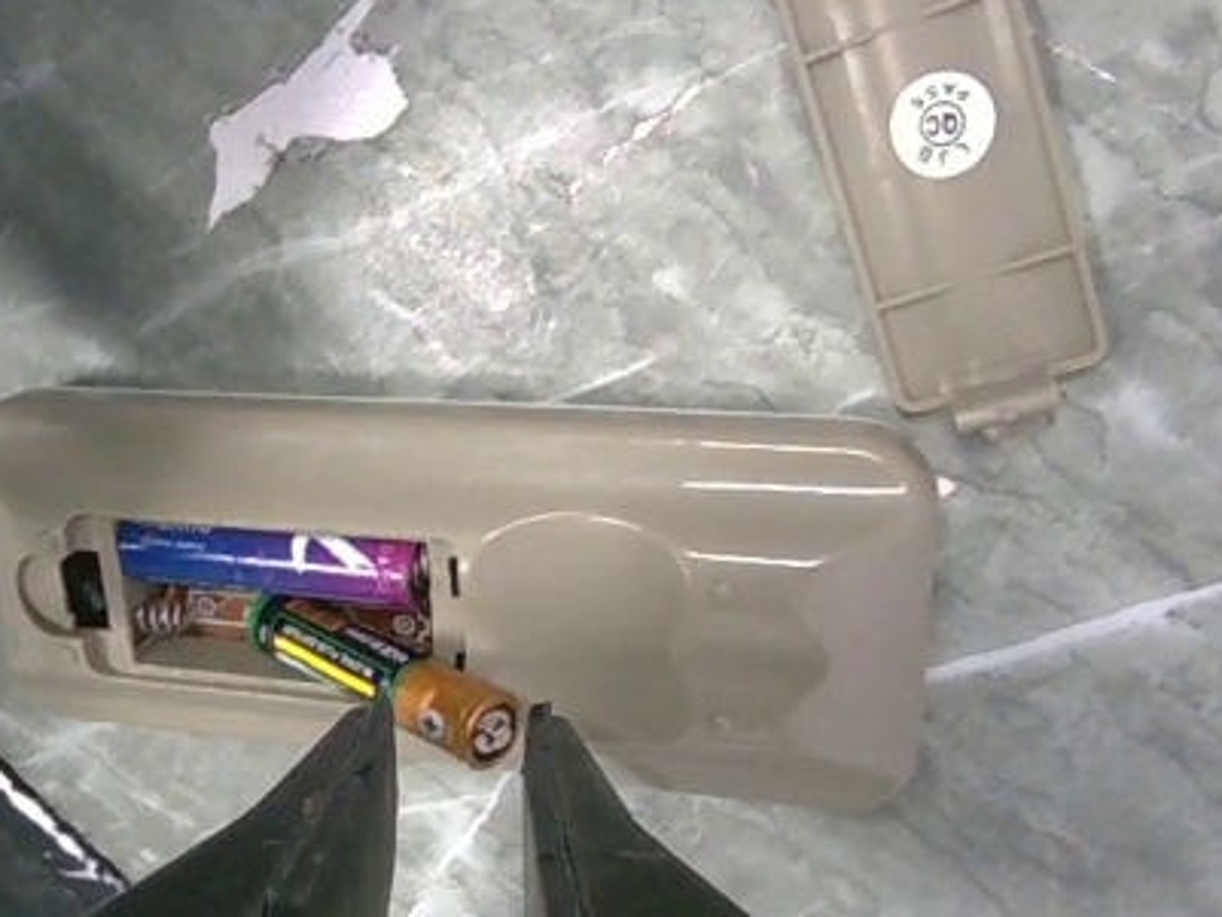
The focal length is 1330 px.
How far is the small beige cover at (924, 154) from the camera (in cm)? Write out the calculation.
Physical size ≈ 2.4 cm
Endpoints: (832, 181), (1052, 118)
Size in the image = √((1052 - 832)² + (181 - 118)²) = 229 px
Distance from the camera = focal length × physical size / size in the image = 1330 × 2.4 / 229 = 13.9 cm
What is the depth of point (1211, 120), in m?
0.14
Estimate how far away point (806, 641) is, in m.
0.15
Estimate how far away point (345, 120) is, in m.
0.17
